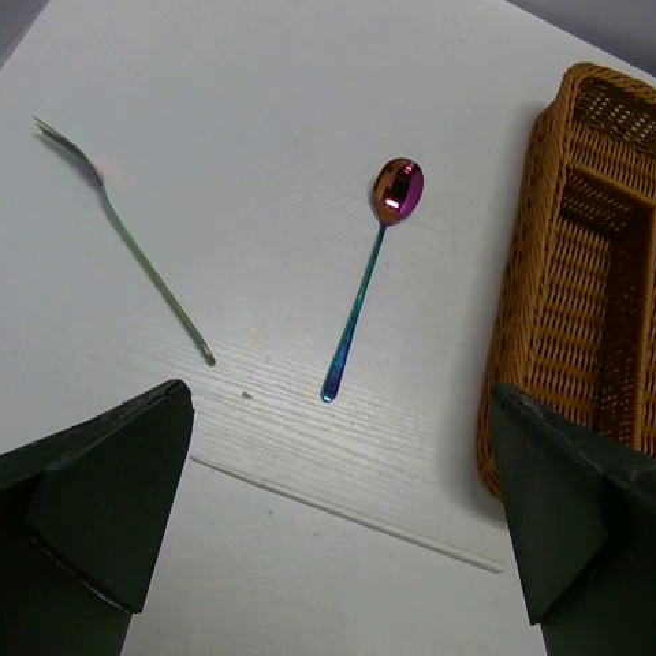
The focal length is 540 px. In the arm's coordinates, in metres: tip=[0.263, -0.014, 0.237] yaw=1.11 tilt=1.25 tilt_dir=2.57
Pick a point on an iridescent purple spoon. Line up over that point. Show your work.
Iridescent purple spoon: at (399, 183)
Spot straight below the gripper: (245, 471)
Gap right in the picture: about 0.104 m
Gap up in the picture: about 0.228 m
Picture right, in the arm's axes = (cos(yaw), sin(yaw)) = (cos(1.11), sin(1.11)) = (0.445, 0.896)
Picture up, in the arm's axes = (-sin(yaw), cos(yaw)) = (-0.896, 0.445)
Move = gap right * picture right + gap up * picture up = 0.104 * (0.445, 0.896) + 0.228 * (-0.896, 0.445) = (-0.158, 0.195) m
Goal = tip + move = (0.263, -0.014) + (-0.158, 0.195) = (0.105, 0.181) m
Distance to move = sqrt((-0.158)^2 + 0.195^2) = 0.251 m
Lined up already (within 0.02 m)? 0.251 >= 0.02, so no
